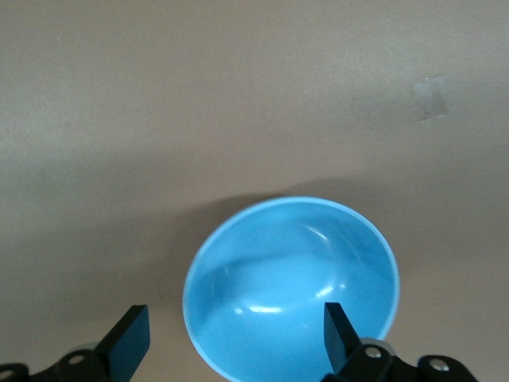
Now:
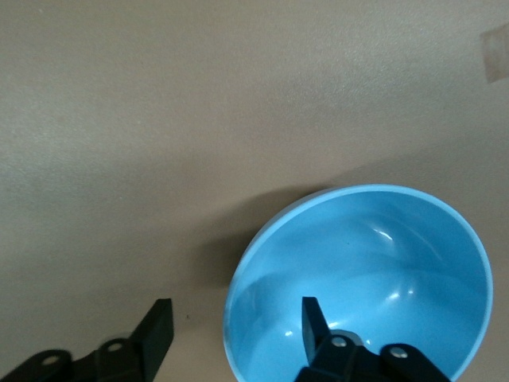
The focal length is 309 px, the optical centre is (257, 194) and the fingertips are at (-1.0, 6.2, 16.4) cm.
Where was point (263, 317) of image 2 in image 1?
[221, 297]
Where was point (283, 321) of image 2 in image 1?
[237, 301]
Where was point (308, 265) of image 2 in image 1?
[261, 258]
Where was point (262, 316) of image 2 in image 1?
[221, 297]
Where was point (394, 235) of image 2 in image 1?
[331, 238]
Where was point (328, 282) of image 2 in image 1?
[276, 273]
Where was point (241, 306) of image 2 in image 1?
[202, 287]
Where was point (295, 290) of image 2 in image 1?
[249, 277]
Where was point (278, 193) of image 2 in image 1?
[241, 197]
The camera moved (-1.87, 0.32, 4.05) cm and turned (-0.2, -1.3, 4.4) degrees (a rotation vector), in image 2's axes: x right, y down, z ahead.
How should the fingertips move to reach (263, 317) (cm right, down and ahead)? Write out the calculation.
In image 1: (221, 297)
Lens distortion: small
With the camera's turn undone = (221, 297) rotated by (0.2, 1.3, -4.4) degrees = (236, 298)
Shift in x = 236 − 263 = -27 px
Pixels from centre = 236 − 257 = -21 px
Depth = (focal length × move right − pixels from centre × move ahead) / shift = (309 × (-1.87) − (-21) × 4.05) / (-27) = (-577.83 − (-85.05)) / (-27) = -492.78 / (-27) = 18.3 cm
Right of the camera = (x − centre x) × depth / focal length = (263 − 257) × 18.3 / 309 = 0.4 cm
Down from the camera = (y − centre y) × depth / focal length = (317 − 194) × 18.3 / 309 = 7.3 cm
From the fingertips = (right, down, depth) − fingertips = (0.4, 7.3, 18.3) − (-1.0, 6.2, 16.4) = (1.4, 1.1, 1.9) cm
Between the fingers? no
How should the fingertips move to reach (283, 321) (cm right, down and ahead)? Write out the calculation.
In image 1: (237, 301)
Lens distortion: small
With the camera's turn undone = (237, 301) rotated by (0.2, 1.3, -4.4) degrees = (252, 301)
Shift in x = 252 − 283 = -31 px
Pixels from centre = 252 − 257 = -5 px
Depth = (focal length × move right − pixels from centre × move ahead) / shift = (309 × (-1.87) − (-5) × 4.05) / (-31) = (-577.83 − (-20.25)) / (-31) = -557.58 / (-31) = 18.0 cm
Right of the camera = (x − centre x) × depth / focal length = (283 − 257) × 18.0 / 309 = 1.5 cm
Down from the camera = (y − centre y) × depth / focal length = (321 − 194) × 18.0 / 309 = 7.4 cm
From the fingertips = (right, down, depth) − fingertips = (1.5, 7.4, 18.0) − (-1.0, 6.2, 16.4) = (2.5, 1.2, 1.6) cm
Between the fingers? maybe
